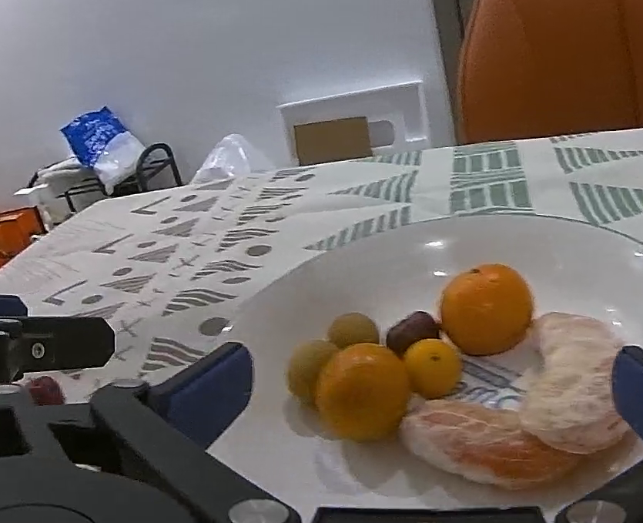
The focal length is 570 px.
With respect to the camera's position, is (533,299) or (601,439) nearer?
(601,439)

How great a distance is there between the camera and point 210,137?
195.5 centimetres

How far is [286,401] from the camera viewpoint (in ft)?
0.818

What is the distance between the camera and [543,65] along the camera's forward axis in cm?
64.1

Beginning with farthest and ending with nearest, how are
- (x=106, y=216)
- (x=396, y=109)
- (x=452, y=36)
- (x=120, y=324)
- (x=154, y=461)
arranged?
(x=396, y=109) > (x=452, y=36) > (x=106, y=216) > (x=120, y=324) > (x=154, y=461)

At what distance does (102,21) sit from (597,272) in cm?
206.4

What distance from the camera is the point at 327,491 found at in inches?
8.08

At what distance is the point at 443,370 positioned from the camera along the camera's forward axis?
0.223 meters

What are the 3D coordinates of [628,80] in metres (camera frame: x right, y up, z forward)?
(0.397, 0.236, 0.648)

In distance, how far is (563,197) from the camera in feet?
1.189

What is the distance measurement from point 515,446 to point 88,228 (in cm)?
52.1

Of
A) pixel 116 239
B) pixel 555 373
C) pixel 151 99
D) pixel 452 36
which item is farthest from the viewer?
pixel 151 99

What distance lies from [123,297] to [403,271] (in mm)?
218

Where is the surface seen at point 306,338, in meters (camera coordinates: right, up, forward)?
(-0.008, -0.037, 0.276)

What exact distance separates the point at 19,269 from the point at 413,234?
0.430 m

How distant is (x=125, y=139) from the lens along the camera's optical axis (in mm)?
1975

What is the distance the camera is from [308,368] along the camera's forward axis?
0.243 m

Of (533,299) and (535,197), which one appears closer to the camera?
(533,299)

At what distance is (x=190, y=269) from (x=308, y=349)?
19.2cm

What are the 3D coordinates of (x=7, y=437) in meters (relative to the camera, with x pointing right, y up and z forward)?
(-0.053, -0.029, 0.081)

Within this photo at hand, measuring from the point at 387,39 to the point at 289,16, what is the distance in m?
0.322

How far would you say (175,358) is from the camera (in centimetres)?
32.2
